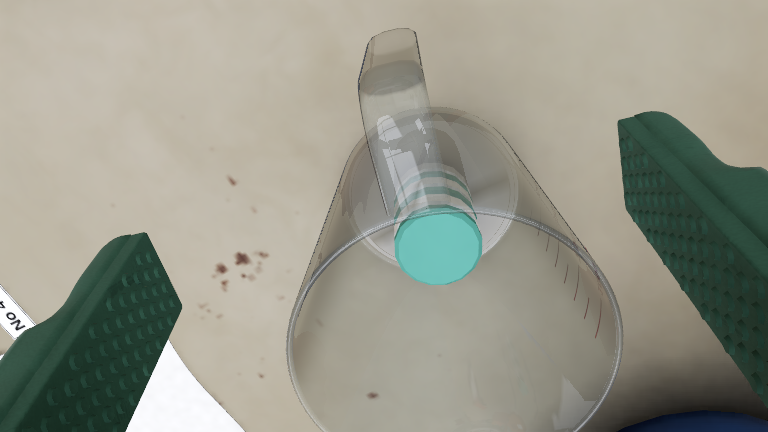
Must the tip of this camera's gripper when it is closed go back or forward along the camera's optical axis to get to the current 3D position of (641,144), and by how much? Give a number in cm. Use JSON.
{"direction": "back", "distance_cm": 2.3}

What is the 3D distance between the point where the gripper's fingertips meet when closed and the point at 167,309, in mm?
54

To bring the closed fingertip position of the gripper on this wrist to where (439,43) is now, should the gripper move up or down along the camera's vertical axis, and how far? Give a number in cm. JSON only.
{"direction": "up", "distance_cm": 8.8}

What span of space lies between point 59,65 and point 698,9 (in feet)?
1.054

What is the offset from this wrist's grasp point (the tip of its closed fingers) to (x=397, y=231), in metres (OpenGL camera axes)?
(0.006, -0.006, -0.161)

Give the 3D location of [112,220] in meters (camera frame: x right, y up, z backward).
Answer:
(-0.155, -0.003, -0.373)

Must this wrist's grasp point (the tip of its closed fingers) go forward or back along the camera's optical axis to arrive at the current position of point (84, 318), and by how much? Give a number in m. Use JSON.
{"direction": "back", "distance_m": 0.027}

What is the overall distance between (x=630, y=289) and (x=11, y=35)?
36.6 centimetres

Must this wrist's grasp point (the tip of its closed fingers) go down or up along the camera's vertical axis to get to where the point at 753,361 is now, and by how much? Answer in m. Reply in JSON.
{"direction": "down", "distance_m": 0.019}

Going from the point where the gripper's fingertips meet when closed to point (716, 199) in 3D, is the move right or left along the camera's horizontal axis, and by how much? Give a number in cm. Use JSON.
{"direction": "right", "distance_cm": 5.1}

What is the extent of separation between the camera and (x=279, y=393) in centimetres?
42.7

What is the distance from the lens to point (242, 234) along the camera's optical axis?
1.234 ft

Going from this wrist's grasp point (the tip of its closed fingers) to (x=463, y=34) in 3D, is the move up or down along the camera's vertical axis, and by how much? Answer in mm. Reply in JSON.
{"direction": "up", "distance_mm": 92}

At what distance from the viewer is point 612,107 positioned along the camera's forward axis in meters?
0.341

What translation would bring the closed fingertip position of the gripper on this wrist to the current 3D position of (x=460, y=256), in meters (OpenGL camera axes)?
(0.036, -0.018, -0.162)

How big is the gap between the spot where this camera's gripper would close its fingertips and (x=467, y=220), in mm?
159

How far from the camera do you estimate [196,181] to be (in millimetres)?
362

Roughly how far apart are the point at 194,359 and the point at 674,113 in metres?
0.318

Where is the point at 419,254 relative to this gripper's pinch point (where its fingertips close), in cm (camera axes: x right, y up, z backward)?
(1.7, -1.7, -16.1)

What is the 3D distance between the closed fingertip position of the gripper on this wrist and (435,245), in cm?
16.2
